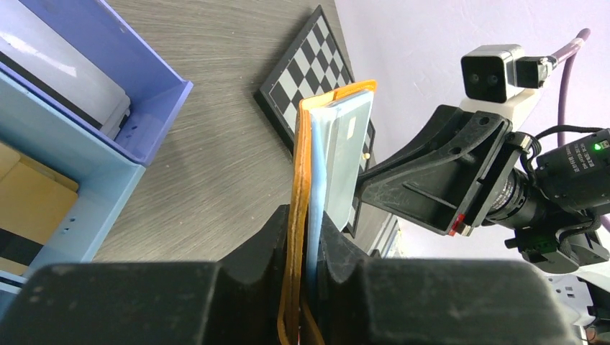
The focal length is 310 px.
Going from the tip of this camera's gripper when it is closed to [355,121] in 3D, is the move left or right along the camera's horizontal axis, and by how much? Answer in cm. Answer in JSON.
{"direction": "right", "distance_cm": 2.6}

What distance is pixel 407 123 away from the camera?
756mm

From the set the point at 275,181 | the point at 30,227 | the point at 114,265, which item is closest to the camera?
the point at 114,265

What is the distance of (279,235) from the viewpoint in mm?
102

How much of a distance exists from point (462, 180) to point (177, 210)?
244 mm

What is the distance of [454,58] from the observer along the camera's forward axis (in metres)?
0.67

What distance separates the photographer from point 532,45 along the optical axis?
0.61 metres

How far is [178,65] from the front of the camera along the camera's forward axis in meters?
0.31

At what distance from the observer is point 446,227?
0.788 feet

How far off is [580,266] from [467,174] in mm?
200

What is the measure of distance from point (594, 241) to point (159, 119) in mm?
415

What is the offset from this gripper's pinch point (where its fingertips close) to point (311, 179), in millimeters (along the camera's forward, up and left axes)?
(-50, 16, -5)

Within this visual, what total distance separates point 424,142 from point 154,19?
274 millimetres

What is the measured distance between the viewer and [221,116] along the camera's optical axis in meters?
0.35

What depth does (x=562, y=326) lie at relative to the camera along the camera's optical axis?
0.099 feet

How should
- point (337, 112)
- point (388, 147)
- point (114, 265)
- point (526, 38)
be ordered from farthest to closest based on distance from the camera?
1. point (388, 147)
2. point (526, 38)
3. point (337, 112)
4. point (114, 265)

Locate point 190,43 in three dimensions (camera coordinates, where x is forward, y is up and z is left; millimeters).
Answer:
(326, 138, 121)

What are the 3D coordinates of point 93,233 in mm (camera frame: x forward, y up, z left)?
(156, -31, 108)

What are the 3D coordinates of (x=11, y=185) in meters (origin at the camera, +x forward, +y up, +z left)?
(0.171, -0.007, 0.163)

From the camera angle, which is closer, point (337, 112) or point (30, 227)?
point (337, 112)

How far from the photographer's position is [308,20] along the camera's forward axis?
1.766ft

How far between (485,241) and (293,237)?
829 millimetres

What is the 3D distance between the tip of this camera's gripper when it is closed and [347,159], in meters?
0.03

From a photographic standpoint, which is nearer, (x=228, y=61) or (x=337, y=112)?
(x=337, y=112)

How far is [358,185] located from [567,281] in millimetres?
431

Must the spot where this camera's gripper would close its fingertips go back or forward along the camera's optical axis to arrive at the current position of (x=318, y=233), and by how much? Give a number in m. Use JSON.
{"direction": "back", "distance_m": 0.053}

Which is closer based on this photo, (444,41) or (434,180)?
(434,180)
